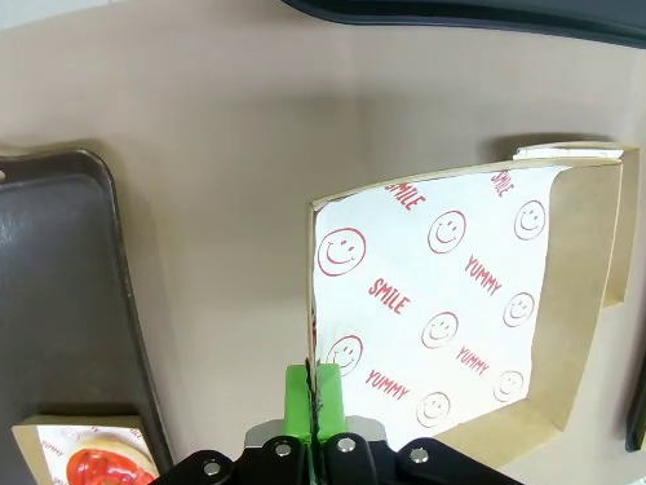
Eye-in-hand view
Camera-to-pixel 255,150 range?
about 33.0 centimeters
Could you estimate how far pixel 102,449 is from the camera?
about 35.0 centimeters
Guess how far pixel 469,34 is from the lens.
about 32.1 centimeters
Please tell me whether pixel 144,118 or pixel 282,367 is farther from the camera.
pixel 282,367
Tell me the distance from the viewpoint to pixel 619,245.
about 37.1 centimeters
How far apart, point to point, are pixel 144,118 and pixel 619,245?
about 41.5 centimeters
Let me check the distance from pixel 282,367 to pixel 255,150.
about 17.8 centimeters
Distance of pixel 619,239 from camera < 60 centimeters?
yes
